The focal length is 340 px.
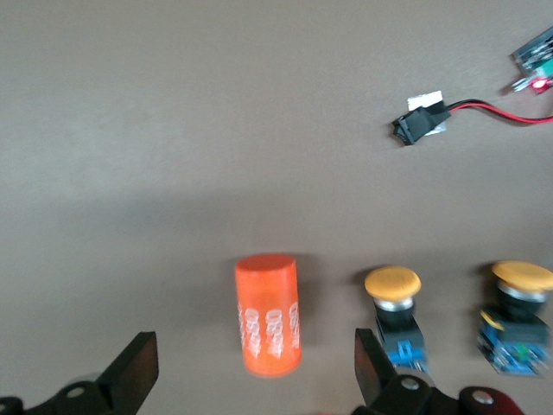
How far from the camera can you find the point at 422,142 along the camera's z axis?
0.830 feet

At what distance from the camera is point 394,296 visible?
9.28 inches

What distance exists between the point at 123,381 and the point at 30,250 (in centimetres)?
24.3

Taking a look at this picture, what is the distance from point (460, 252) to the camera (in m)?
0.264

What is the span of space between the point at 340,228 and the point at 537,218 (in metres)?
0.151

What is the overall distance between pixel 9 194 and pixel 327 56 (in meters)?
0.290

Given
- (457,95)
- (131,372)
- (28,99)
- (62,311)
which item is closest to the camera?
(131,372)

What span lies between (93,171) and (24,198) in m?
0.069

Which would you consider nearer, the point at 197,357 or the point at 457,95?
the point at 457,95

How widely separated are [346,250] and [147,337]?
172 millimetres

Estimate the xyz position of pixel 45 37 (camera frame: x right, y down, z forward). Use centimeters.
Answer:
(-18.6, -13.8, 26.4)

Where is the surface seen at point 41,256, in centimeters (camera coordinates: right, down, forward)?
(-21.1, 4.0, 29.4)

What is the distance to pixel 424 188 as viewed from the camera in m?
0.258

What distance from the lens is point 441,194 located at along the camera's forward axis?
258 millimetres

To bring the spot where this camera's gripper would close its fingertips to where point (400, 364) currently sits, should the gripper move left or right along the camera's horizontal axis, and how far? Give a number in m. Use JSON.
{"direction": "right", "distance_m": 0.101}

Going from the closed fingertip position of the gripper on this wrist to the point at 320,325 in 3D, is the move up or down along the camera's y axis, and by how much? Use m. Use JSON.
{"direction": "down", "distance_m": 0.034}

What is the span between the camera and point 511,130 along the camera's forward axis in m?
0.246

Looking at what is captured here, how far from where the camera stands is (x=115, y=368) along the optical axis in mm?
117

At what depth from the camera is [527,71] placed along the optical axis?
235 mm

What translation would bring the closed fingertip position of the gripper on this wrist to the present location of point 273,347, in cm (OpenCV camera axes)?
(0.6, 3.5, 7.6)

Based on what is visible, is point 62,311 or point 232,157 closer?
point 232,157

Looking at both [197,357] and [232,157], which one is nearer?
[232,157]

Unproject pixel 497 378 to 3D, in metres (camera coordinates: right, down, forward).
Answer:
(0.184, 0.141, 0.280)

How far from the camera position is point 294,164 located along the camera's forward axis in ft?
0.864

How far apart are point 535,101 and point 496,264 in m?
0.124

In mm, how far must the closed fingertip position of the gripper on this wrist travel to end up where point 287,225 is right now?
120

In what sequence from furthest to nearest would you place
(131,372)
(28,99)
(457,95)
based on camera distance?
1. (28,99)
2. (457,95)
3. (131,372)
